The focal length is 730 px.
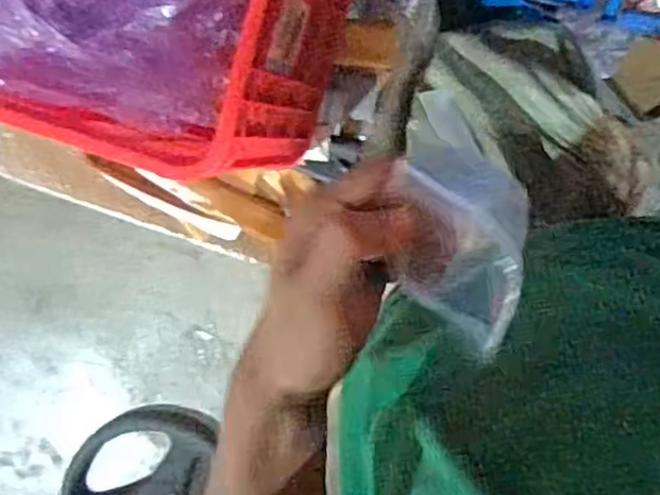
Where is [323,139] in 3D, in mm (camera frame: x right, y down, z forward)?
(-8, -154, 1017)

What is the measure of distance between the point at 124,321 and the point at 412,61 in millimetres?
830

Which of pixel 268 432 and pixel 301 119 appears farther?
pixel 301 119

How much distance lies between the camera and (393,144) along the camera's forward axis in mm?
1087

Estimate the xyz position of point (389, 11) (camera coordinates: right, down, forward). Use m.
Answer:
(0.085, -0.337, 1.006)

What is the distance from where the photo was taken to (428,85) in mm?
1077

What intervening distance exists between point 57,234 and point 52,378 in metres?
0.30

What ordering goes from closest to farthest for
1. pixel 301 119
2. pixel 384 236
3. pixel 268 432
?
pixel 384 236 < pixel 268 432 < pixel 301 119

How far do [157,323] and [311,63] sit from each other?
766 millimetres

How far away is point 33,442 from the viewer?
1.58 metres

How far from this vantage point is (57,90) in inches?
32.06

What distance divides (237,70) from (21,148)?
60.1 centimetres

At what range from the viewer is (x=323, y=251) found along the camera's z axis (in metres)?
0.31

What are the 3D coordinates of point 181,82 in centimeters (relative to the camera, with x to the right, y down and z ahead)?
(-18.1, -20.5, 88.6)

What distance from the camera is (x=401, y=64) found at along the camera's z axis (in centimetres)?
104.7

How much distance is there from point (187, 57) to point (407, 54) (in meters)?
0.34

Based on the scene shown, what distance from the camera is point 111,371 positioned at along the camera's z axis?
153.6 cm

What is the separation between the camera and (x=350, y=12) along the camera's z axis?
95.6 cm

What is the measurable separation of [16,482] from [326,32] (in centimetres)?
121.2

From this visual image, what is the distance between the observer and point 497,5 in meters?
1.09

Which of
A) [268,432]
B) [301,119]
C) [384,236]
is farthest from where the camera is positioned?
[301,119]
